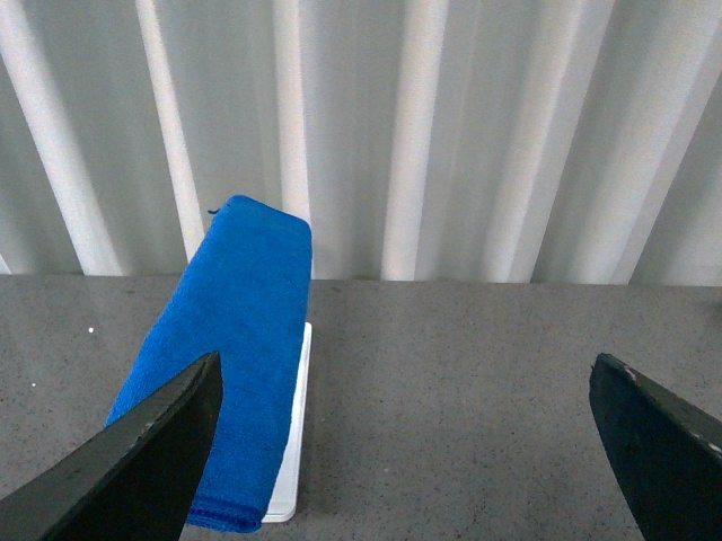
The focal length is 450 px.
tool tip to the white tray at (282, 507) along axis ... 6 in
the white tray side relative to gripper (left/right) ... Left
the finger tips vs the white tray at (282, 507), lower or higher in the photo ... Higher
